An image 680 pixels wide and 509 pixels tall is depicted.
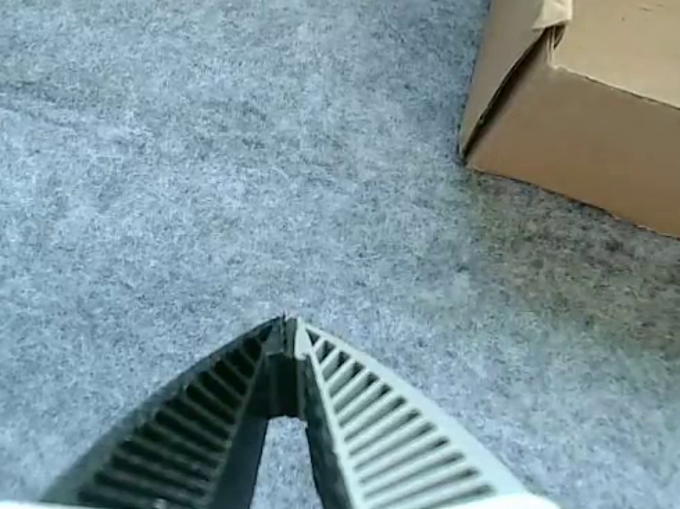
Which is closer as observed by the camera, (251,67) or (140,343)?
(140,343)

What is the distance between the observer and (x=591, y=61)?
0.199 meters

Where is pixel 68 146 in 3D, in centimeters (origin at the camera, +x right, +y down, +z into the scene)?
(-7.5, -3.0, 17.0)

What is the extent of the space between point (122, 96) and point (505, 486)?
145 mm

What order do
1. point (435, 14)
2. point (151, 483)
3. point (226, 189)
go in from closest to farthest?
1. point (151, 483)
2. point (226, 189)
3. point (435, 14)

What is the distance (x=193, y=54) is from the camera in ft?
0.603

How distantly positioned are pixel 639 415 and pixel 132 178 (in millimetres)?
150

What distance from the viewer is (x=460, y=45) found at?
19.7 cm

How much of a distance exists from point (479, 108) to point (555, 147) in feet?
0.072

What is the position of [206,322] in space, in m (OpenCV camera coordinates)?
(-0.035, 0.018, 0.162)

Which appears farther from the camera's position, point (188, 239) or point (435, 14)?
point (435, 14)

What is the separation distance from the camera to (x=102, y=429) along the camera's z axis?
15.1cm

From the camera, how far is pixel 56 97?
17.4 centimetres

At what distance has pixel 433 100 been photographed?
191 mm

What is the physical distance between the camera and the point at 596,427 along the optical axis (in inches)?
6.68

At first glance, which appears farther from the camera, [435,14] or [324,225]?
[435,14]

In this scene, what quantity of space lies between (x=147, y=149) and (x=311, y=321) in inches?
2.61

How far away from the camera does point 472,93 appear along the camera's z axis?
0.185 meters

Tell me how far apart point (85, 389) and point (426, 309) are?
3.53 inches

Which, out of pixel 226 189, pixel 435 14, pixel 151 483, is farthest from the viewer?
pixel 435 14

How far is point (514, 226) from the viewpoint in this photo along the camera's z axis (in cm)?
18.2

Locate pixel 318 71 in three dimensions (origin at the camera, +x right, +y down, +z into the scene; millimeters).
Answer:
(-6, -55, 188)

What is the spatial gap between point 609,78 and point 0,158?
18.1cm
